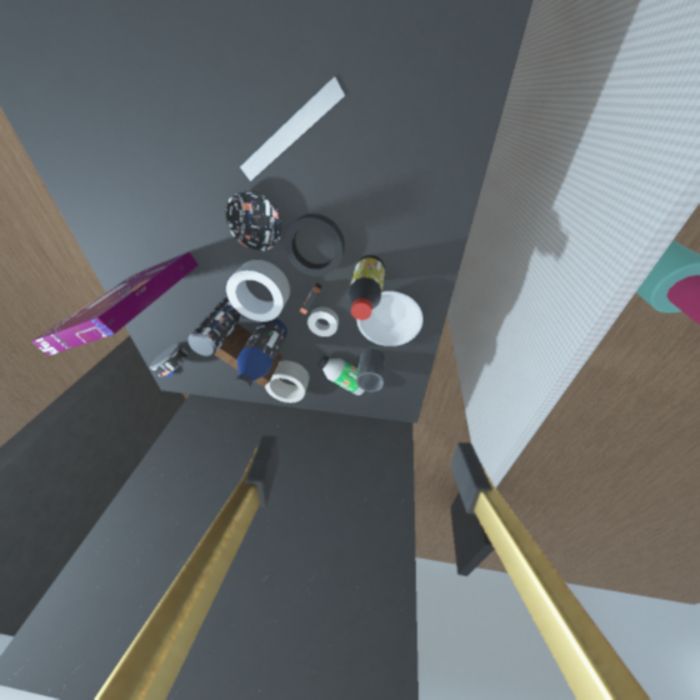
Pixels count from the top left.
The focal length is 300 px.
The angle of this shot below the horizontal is 49 deg.
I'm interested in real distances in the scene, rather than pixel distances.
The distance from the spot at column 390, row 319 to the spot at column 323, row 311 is 5 inches.
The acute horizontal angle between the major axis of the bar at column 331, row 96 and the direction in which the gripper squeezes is 36 deg.
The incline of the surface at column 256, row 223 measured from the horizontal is 0 deg.
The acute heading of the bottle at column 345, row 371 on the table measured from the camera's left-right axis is 34 deg.
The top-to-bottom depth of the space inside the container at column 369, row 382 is 3 inches.
